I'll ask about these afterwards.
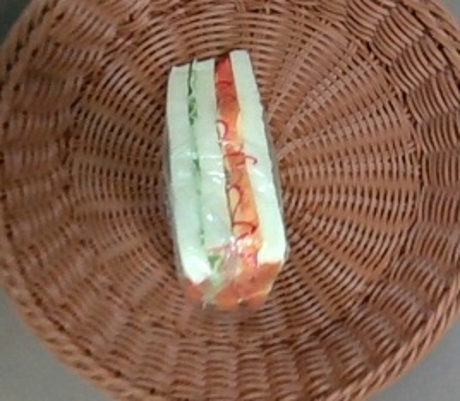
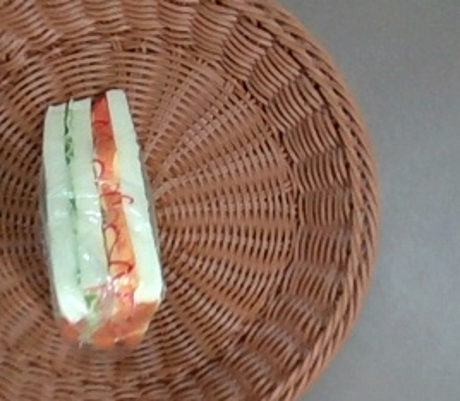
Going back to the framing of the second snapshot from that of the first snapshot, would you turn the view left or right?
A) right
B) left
A)
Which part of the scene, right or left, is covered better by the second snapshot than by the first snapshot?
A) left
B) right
B)
